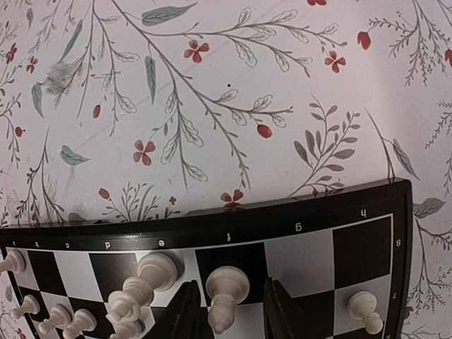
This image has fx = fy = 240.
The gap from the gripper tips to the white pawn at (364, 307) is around 6.5 centimetres.
